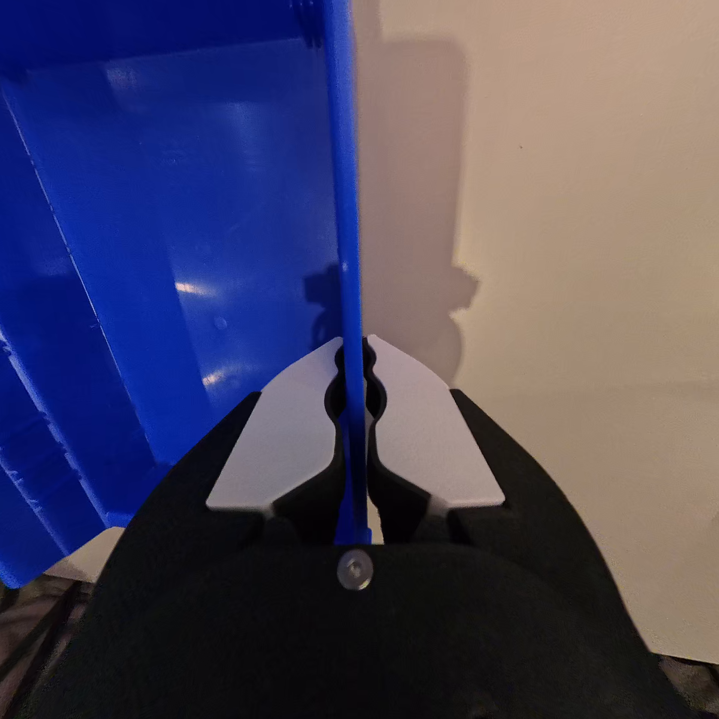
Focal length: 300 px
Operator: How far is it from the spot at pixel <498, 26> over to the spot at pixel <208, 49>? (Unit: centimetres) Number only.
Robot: 12.3
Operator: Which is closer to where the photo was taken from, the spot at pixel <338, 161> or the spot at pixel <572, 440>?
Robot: spot at pixel <338, 161>
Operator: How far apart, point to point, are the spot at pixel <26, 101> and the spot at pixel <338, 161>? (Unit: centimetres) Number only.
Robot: 19.8
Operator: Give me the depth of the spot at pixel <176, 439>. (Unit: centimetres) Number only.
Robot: 24.1
